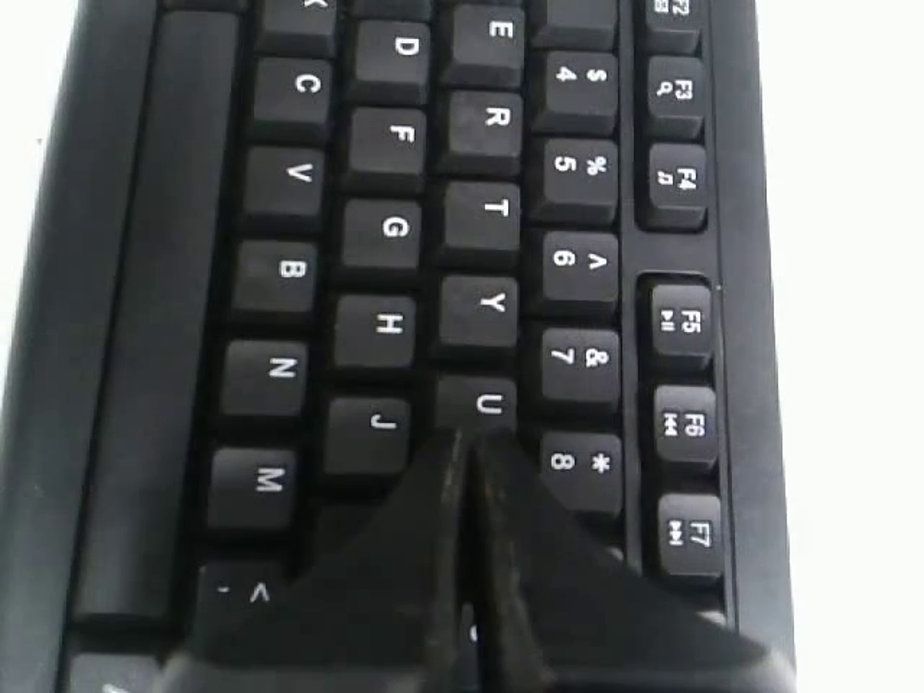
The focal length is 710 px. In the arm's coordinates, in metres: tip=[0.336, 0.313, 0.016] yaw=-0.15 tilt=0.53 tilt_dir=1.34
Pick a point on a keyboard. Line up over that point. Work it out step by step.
Keyboard: at (341, 230)
Spot straight below the gripper: (468, 514)
Error right in the picture ≈ -0.024 m
Error up in the picture ≈ 0.052 m
Picture right, in the arm's axes = (cos(yaw), sin(yaw)) = (cos(-0.15), sin(-0.15)) = (0.989, -0.149)
Picture up, in the arm's axes = (-sin(yaw), cos(yaw)) = (0.149, 0.989)
Move = error right × picture right + error up × picture up = -0.024 × (0.989, -0.149) + 0.052 × (0.149, 0.989) = (-0.016, 0.055) m
Goal = tip + move = (0.336, 0.313) + (-0.016, 0.055) = (0.320, 0.368) m
Distance to move = √((-0.016)² + 0.055²) = 0.057 m
Already lined up (within 0.02 m)? 0.057 ≥ 0.02, so no
